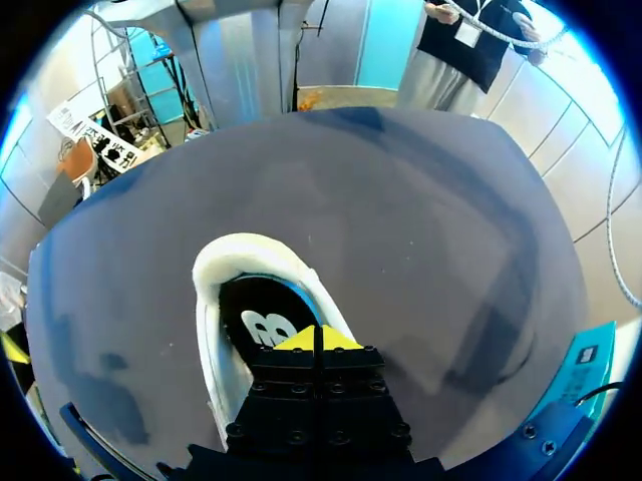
Find the distance between the dark insole @ column 263, row 311 and the spot at column 318, row 187. Roughly is fine. Don't use digits.
seven inches
Depth to the dark insole @ column 263, row 311, please. Roughly is fine. Don't use digits.
four inches
What's the straight distance from the spot at column 377, row 123 over to the spot at column 413, row 269? Roughly is fine. Don't use digits.
ten inches
Nearer to camera: the spot at column 318, row 187, or the spot at column 377, row 123?
the spot at column 318, row 187
Depth estimate for the spot at column 413, row 269, please. Roughly is fine. Don't use digits.
eight inches
Next: the spot at column 383, row 177 or the spot at column 436, row 404, which is closer to the camera?
the spot at column 436, row 404
Tell me the distance from the viewpoint to the spot at column 268, row 208. Roughly is fine. Don't use digits.
nine inches
Tell me the distance from the viewpoint to the spot at column 278, row 254. Roughly is fine. Don't use digits.
four inches
